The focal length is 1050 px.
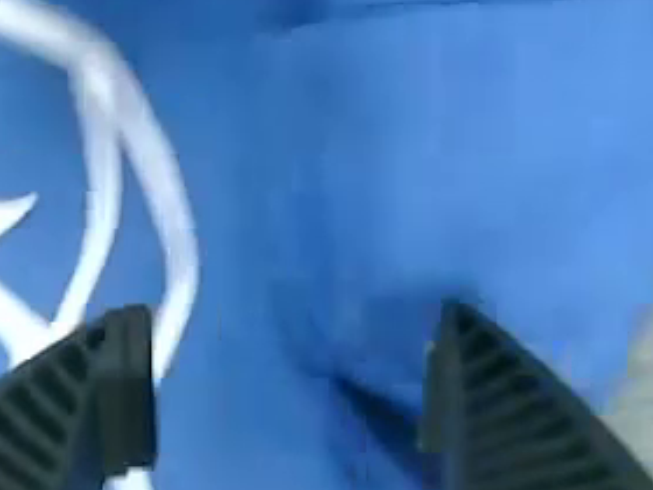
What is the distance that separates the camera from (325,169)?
192 millimetres

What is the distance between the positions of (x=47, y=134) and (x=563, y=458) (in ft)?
0.426

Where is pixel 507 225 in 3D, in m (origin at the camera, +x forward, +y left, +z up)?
(0.187, -0.031, 0.004)

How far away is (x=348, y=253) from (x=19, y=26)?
7.7cm

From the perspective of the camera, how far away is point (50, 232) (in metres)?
0.207

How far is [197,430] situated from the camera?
0.207 metres

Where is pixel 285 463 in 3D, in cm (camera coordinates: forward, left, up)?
(20.6, 0.8, -4.1)

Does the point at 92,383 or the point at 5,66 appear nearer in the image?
the point at 92,383

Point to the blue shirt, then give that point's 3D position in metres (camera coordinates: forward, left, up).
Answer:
(521,61), at (0.182, -0.033, 0.031)

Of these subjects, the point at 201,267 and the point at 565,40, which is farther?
the point at 201,267

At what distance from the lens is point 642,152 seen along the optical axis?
0.185m

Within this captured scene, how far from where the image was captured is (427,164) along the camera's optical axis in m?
0.187

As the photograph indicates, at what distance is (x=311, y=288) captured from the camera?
0.198m

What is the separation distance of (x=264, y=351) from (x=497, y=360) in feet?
0.275

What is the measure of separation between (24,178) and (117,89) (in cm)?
2.8

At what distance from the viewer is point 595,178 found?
18.5cm

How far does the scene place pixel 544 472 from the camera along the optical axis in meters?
0.106
